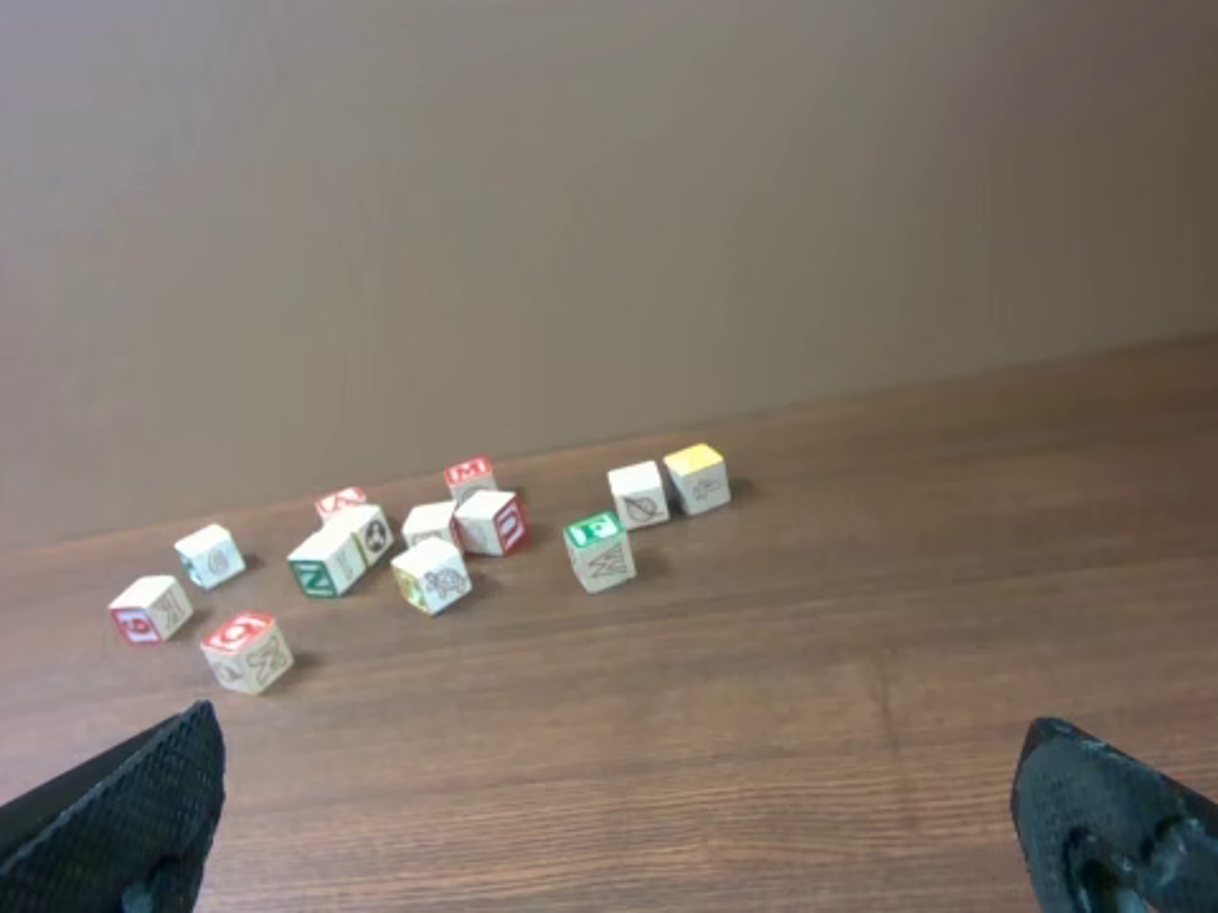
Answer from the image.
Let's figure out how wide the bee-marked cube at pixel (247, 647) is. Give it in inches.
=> 1.5 inches
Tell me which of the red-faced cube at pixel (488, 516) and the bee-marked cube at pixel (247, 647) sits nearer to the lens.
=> The bee-marked cube
